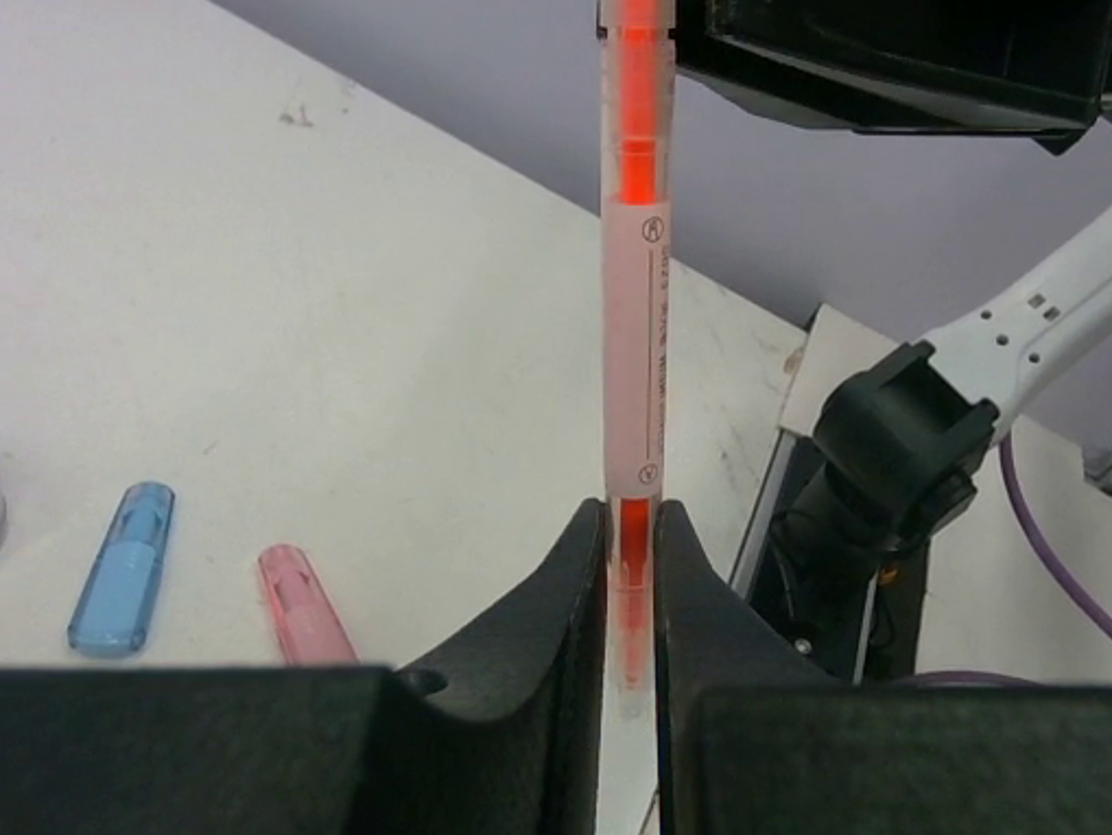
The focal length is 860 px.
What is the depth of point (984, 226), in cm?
68.6
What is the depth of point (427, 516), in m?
0.449
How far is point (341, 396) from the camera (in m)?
0.484
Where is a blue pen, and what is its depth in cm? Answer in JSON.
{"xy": [108, 628], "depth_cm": 33.4}
